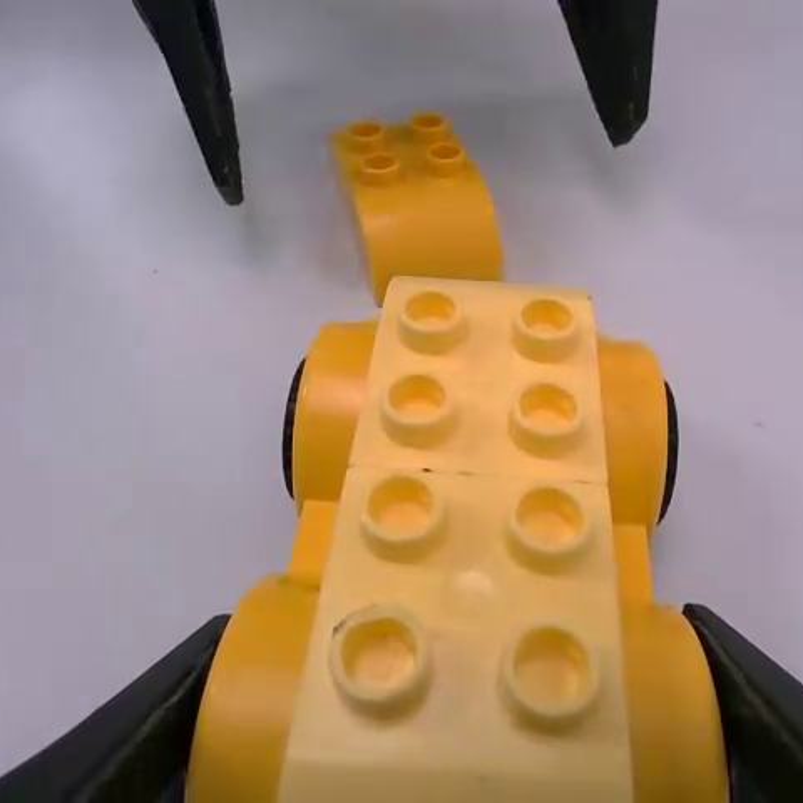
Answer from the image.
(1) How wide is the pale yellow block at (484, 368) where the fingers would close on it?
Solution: About 3.0cm
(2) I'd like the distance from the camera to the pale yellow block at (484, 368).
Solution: About 8.7cm
